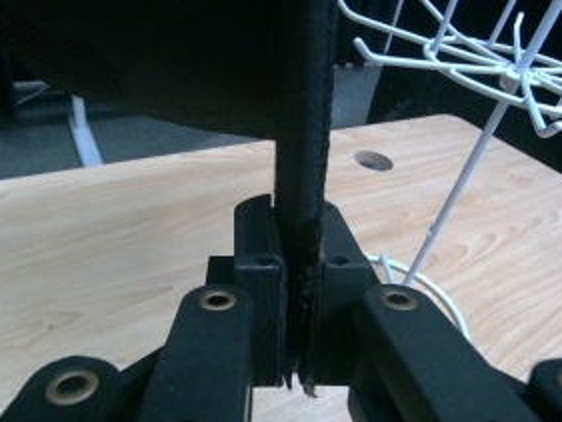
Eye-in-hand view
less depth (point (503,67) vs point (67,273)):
point (503,67)
